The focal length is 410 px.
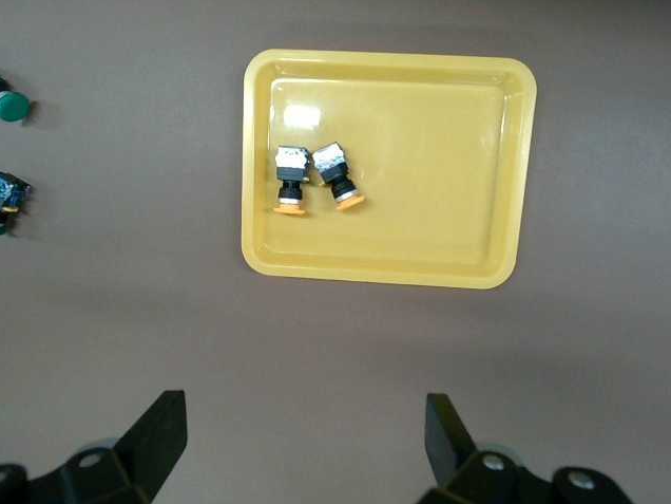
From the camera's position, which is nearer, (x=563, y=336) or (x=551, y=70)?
(x=551, y=70)

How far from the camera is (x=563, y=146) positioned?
48.9cm

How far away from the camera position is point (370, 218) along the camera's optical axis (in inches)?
20.45

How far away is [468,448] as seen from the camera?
114 millimetres

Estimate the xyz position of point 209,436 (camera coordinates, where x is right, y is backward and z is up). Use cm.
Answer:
(-18.2, -58.5, -26.6)

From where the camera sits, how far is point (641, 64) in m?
0.468

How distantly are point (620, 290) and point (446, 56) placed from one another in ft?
1.190

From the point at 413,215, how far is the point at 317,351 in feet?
0.728

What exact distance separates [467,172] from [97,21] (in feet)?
1.618

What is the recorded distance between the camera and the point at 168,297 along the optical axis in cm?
55.5

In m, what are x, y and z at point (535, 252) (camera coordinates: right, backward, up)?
(0.252, -0.512, 0.000)

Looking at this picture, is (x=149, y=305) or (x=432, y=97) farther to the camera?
(x=149, y=305)

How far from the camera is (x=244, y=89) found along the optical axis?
0.504 m

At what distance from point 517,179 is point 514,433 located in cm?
34.3

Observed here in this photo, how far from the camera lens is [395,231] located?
0.520 m

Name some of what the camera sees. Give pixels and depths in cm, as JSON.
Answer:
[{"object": "tray", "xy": [419, 231], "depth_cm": 51.8}]

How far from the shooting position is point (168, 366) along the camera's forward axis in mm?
571

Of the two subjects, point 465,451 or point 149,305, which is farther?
point 149,305
